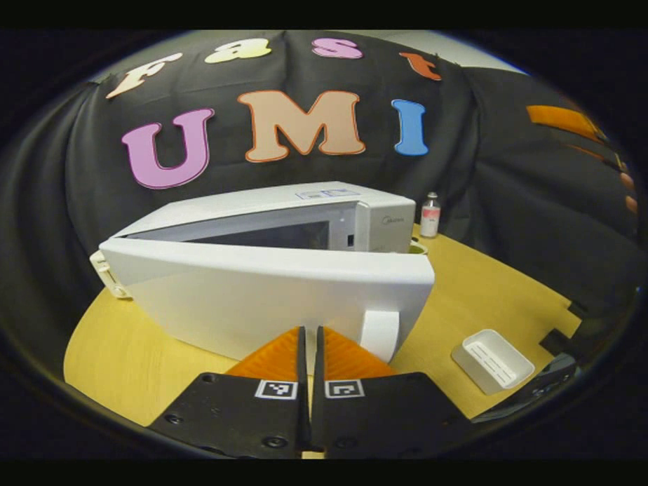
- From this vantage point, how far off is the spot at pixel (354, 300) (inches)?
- ~5 inches
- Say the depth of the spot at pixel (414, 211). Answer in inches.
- ~11 inches
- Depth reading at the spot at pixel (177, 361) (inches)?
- ~10 inches
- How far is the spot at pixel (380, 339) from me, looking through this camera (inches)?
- ~5 inches
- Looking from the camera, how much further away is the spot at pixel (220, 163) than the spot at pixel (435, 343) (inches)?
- ~11 inches
